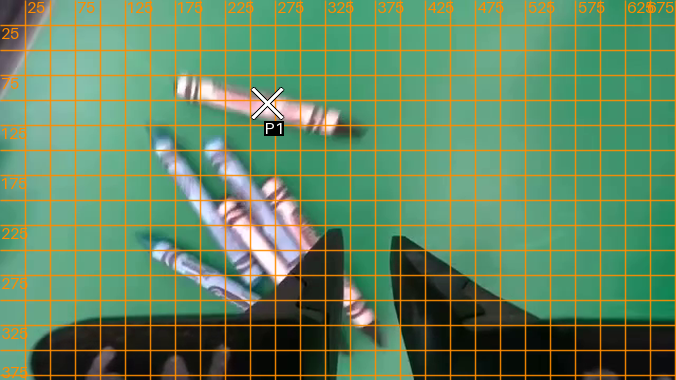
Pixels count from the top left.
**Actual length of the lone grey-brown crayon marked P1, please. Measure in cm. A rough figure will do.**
9

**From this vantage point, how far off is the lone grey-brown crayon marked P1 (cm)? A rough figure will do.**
16

